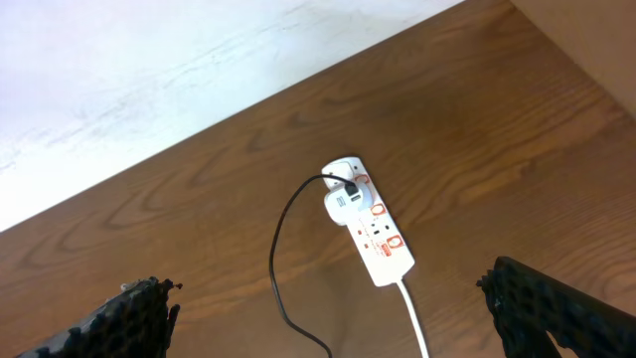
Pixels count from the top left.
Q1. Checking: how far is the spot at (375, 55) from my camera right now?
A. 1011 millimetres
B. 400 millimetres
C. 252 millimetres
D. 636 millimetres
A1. D. 636 millimetres

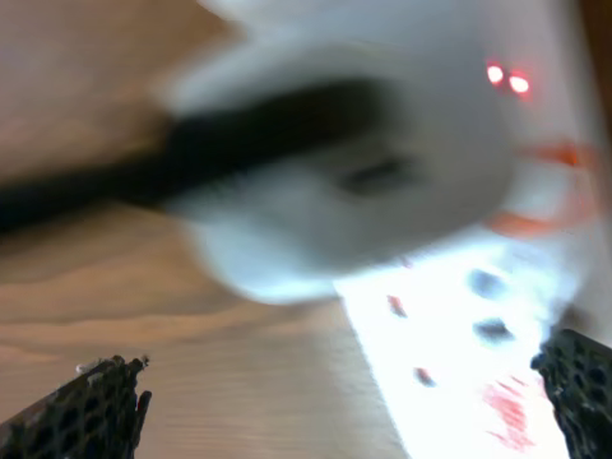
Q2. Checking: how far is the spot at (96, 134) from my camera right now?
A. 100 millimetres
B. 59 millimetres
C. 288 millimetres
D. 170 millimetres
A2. D. 170 millimetres

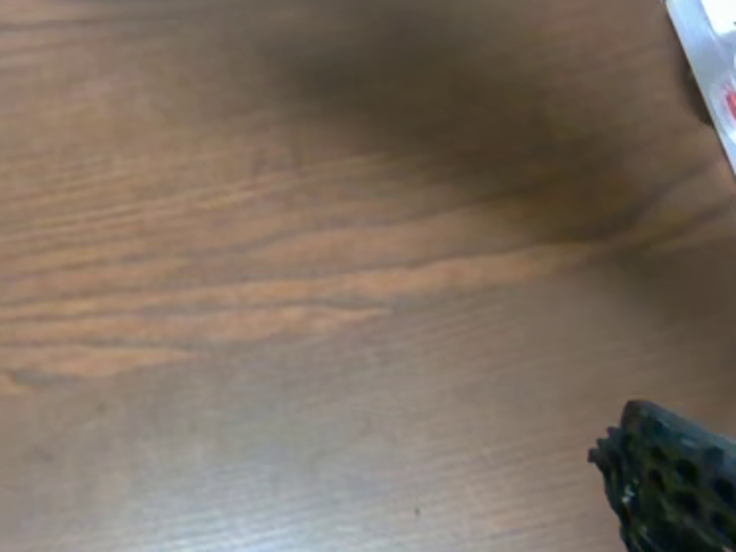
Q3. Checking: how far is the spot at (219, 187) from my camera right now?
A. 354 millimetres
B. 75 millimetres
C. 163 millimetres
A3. A. 354 millimetres

